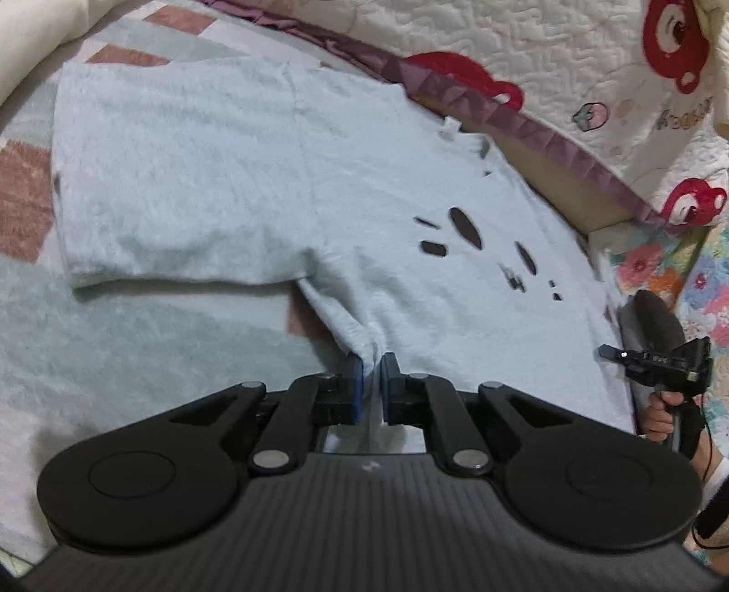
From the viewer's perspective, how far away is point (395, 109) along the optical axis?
34.7 cm

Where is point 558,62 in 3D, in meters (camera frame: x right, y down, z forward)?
(0.272, -0.327, 0.341)

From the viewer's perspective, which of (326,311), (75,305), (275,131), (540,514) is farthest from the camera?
(275,131)

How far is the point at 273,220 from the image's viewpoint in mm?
191

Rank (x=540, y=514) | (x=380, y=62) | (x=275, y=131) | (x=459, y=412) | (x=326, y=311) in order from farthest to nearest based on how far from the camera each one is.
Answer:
1. (x=380, y=62)
2. (x=275, y=131)
3. (x=326, y=311)
4. (x=459, y=412)
5. (x=540, y=514)

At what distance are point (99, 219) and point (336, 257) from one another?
0.441 ft

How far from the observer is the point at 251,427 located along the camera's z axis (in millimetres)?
82

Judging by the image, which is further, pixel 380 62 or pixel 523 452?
pixel 380 62

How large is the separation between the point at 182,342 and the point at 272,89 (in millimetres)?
217

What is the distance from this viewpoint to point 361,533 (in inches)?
1.80

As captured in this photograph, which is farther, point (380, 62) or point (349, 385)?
point (380, 62)

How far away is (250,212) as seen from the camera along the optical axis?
0.606ft

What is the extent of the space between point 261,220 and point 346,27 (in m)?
0.313

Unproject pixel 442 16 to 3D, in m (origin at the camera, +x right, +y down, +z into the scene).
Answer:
(0.092, -0.337, 0.305)

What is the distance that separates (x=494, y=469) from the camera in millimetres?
61

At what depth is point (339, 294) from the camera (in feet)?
0.595

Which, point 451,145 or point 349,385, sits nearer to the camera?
point 349,385

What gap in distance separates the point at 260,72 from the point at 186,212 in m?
0.161

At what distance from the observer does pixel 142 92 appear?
0.543 ft

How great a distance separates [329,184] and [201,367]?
0.154 m

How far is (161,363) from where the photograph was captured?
0.123 meters

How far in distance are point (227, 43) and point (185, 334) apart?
0.972 ft

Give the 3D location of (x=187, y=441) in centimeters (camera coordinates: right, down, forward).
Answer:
(-4.1, 3.4, 6.4)
